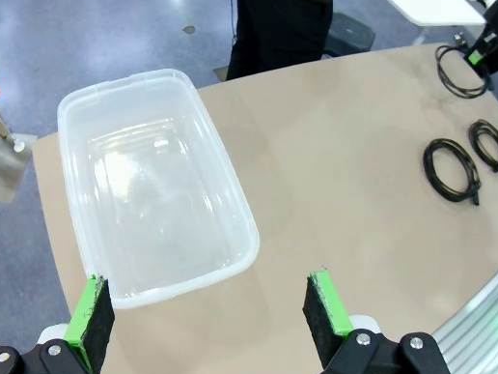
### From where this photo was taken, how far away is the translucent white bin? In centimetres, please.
52.7 centimetres.

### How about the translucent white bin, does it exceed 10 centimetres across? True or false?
True.

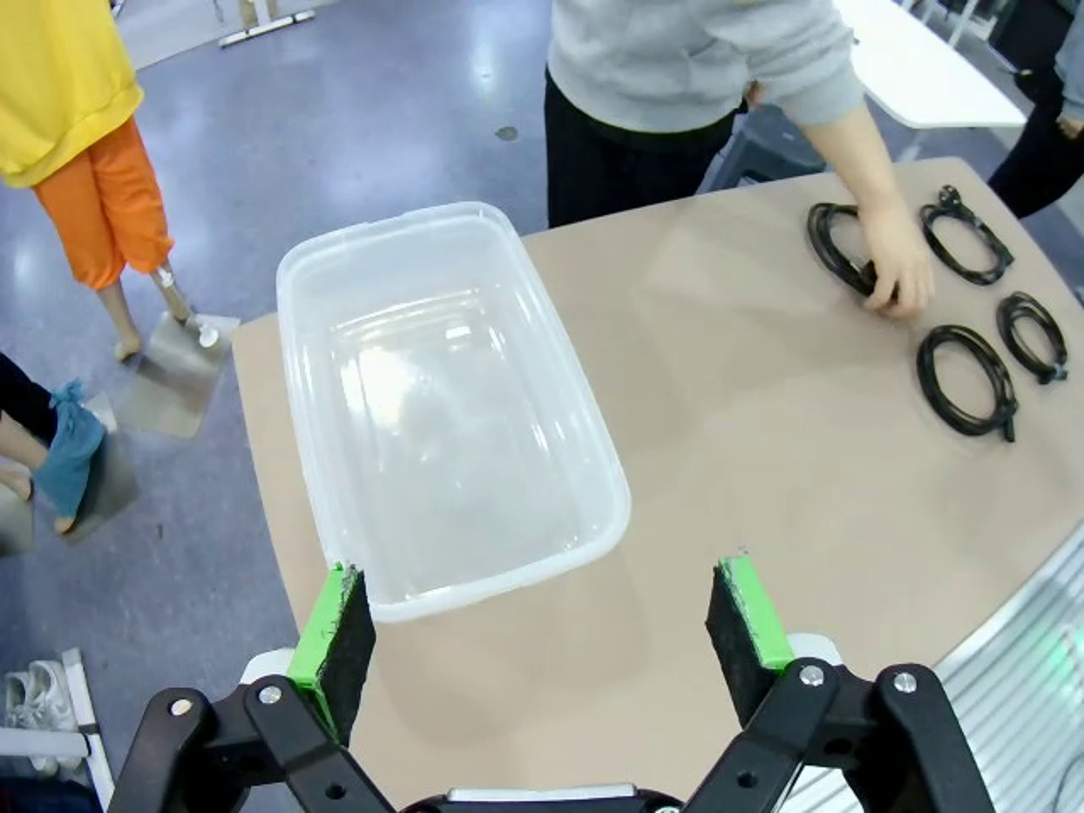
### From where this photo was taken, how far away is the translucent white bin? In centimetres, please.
52.8 centimetres.

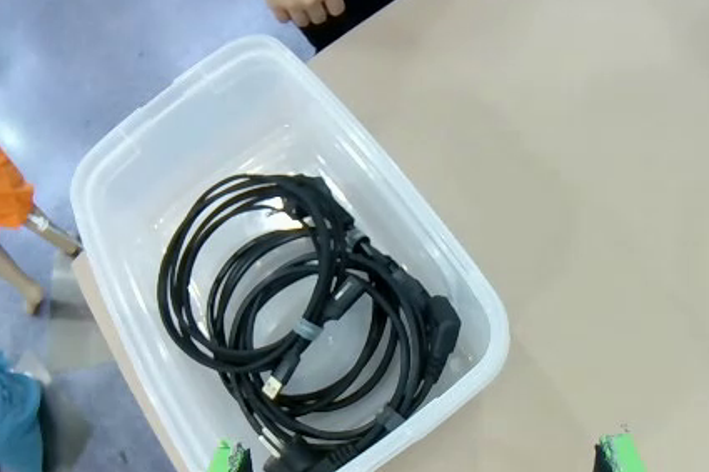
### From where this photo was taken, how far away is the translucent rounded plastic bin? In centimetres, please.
49.0 centimetres.

